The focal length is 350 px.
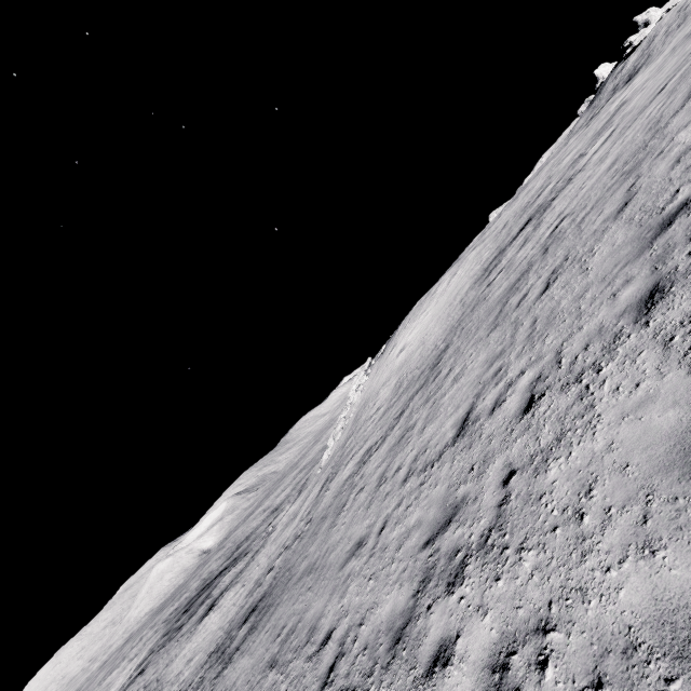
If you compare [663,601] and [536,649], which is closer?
[663,601]

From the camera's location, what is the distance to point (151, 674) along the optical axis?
31.1m

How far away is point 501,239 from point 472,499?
16945mm

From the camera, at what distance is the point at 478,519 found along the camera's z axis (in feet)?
16.4

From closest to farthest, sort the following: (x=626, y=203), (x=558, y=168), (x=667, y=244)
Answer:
(x=667, y=244) < (x=626, y=203) < (x=558, y=168)

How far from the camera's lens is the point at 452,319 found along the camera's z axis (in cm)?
1648

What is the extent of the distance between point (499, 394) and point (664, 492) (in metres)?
4.10

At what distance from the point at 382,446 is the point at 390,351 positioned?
13178 mm

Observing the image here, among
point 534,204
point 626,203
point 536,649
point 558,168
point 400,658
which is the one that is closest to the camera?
point 536,649

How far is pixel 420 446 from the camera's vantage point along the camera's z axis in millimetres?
9320

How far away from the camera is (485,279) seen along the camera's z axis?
1595 centimetres

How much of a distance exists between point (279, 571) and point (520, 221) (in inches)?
816

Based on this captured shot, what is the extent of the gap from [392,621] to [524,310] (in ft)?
24.3

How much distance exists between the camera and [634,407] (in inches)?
148

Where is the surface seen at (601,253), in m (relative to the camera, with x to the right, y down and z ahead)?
(5.18, -1.87, 6.98)

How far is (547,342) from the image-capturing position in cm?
654

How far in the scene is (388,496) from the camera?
9117 millimetres

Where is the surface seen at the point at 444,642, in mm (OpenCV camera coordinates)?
(1166, 3511, 4078)

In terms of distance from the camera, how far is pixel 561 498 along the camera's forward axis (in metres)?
3.87

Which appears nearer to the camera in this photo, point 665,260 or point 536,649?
point 536,649

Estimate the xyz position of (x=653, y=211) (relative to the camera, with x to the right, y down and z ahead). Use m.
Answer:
(5.51, -2.40, 6.18)

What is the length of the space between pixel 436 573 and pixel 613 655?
112 inches

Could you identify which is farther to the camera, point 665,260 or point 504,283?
point 504,283
